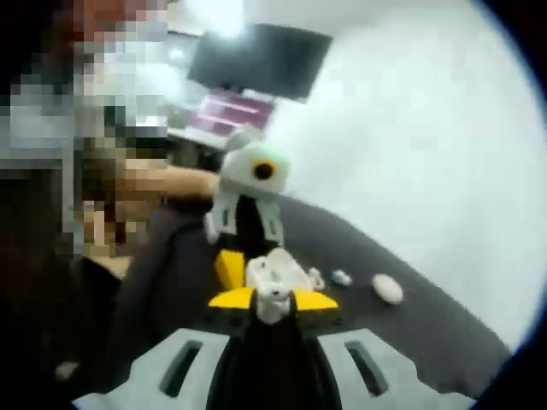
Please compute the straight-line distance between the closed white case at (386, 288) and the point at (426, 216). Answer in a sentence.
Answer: The vector from the closed white case at (386, 288) to the point at (426, 216) has a length of 44.2 cm.
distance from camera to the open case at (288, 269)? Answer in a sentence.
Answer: The z-distance from the camera to the open case at (288, 269) is 14.6 cm.
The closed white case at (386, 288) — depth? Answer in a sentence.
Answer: From the viewpoint of this photo, the closed white case at (386, 288) is 21.5 cm away.
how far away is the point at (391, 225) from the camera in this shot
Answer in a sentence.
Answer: The distance from the camera to the point at (391, 225) is 59.0 cm.
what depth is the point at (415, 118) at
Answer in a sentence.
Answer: The point at (415, 118) sits 51.5 cm from the camera.
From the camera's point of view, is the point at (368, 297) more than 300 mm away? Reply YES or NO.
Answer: NO
